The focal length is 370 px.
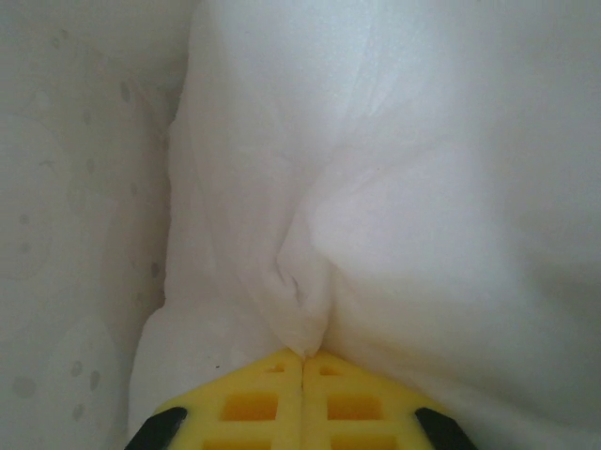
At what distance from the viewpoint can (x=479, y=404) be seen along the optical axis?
67mm

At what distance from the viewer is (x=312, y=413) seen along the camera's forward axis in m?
0.062

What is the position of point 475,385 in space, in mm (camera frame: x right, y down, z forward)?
(33, 30, 69)

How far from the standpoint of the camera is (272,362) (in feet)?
0.272

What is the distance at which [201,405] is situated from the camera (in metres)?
0.065

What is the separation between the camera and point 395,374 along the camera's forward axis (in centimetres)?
7.8

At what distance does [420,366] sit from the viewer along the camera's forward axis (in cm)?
7.4

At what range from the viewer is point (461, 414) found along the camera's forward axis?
67 millimetres

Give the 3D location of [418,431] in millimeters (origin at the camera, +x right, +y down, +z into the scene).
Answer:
(18, 32, 57)

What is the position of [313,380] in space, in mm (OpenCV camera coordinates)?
(3, 31, 74)

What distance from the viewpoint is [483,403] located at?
67 millimetres

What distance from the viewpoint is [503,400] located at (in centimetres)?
6.6
